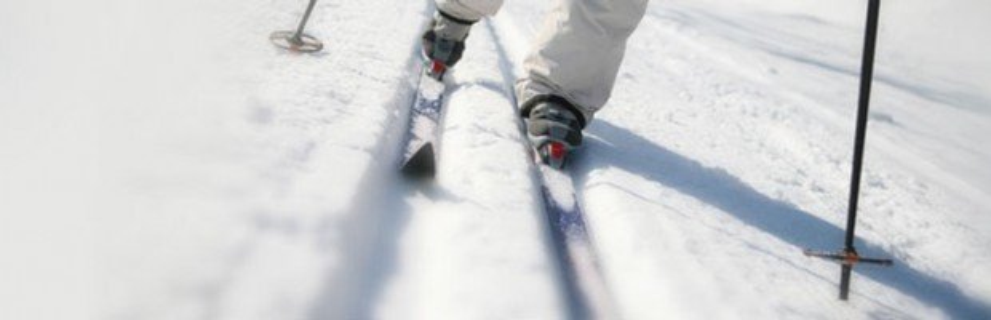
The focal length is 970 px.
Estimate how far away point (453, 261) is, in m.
1.935
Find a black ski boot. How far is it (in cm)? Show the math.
Position in the image: (553, 128)
Endpoints: (544, 96), (563, 167)
Size in the image = sqrt((563 - 544)^2 + (167 - 96)^2) = 73 px
Actual size: about 20.4 cm
Depth = focal length * actual size / size in the image = 970 * 20.4 / 73 = 271.1 cm
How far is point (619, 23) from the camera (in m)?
2.845
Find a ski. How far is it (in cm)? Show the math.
Position in the image: (424, 124)
Endpoints: (416, 178), (433, 61)
Size in the image = sqrt((433 - 416)^2 + (178 - 61)^2) = 118 px
Actual size: about 32.7 cm
Depth = focal length * actual size / size in the image = 970 * 32.7 / 118 = 268.8 cm
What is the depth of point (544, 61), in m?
2.896
